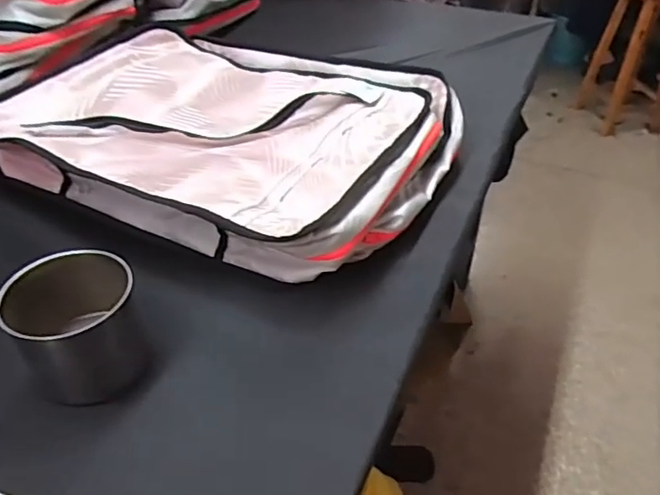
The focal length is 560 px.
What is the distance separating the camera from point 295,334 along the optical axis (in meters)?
0.573

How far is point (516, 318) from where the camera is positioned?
1.527 m

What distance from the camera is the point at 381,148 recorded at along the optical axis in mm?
635

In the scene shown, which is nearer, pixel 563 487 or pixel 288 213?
pixel 288 213

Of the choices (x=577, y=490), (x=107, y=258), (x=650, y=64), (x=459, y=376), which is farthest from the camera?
(x=650, y=64)

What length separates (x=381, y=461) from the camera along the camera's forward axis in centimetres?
95.6

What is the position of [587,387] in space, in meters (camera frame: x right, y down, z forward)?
(0.636, 0.345, 1.355)

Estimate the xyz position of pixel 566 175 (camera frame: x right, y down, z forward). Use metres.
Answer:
(0.891, -0.270, 2.072)

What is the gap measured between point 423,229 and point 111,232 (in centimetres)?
35.8

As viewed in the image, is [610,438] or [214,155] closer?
[214,155]

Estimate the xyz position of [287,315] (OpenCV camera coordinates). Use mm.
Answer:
(-43, 69, 574)

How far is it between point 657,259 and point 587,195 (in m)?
0.399

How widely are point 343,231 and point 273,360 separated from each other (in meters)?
0.145

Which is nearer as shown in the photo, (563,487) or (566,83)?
(563,487)

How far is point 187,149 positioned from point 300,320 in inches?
10.49

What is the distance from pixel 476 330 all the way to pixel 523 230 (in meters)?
0.507

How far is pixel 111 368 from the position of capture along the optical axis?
1.619ft

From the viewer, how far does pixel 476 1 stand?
2.604 metres

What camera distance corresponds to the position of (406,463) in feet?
3.167

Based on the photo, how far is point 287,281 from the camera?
58.4 centimetres

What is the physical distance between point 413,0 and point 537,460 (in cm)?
110.8

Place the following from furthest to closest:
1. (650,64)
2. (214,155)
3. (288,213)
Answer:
(650,64) > (214,155) > (288,213)

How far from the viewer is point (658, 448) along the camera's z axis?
123.6 cm
